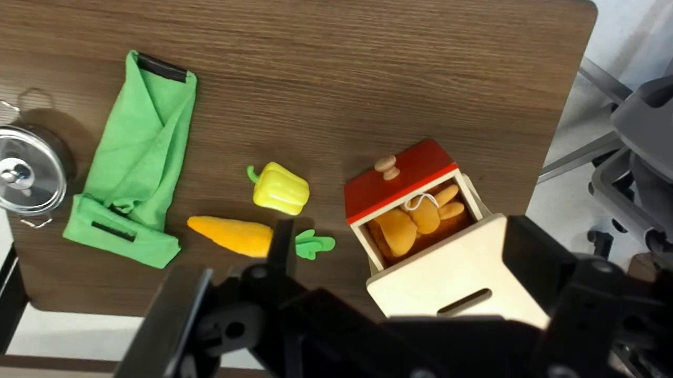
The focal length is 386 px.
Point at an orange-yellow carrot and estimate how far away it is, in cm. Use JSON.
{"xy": [231, 233], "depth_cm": 46.1}
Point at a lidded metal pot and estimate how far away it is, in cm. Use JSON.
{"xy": [28, 170], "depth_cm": 41.9}
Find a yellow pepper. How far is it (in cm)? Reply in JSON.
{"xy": [281, 187], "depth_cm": 43.0}
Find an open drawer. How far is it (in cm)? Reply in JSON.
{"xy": [402, 178], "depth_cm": 38.9}
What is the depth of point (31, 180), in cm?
42.2
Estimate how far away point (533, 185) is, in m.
0.471
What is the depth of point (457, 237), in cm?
37.0
